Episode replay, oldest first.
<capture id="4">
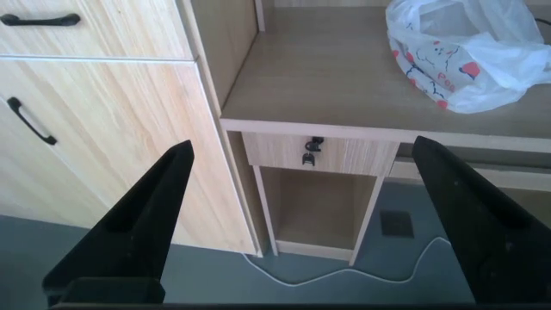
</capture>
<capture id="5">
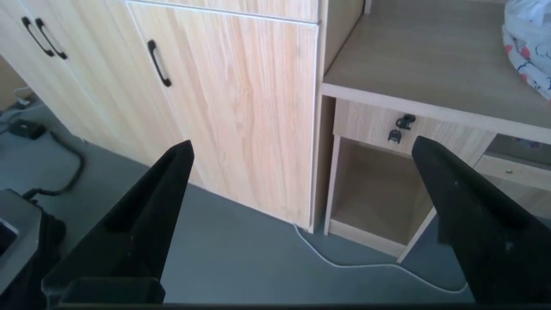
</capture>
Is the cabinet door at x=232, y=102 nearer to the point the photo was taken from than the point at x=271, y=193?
yes
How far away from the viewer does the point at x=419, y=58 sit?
59.1 centimeters
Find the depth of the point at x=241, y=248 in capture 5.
106.0 centimeters
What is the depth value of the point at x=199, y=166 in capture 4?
62.6 centimeters
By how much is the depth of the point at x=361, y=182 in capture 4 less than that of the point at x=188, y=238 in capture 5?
23.1 centimeters
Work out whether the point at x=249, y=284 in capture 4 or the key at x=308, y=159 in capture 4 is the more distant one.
the point at x=249, y=284 in capture 4
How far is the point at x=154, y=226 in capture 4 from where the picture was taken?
9.3 centimeters
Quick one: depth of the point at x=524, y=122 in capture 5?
46.4 centimeters
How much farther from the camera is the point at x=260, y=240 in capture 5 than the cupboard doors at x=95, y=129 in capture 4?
48.8 centimeters
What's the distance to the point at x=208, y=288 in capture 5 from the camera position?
98.5 centimeters
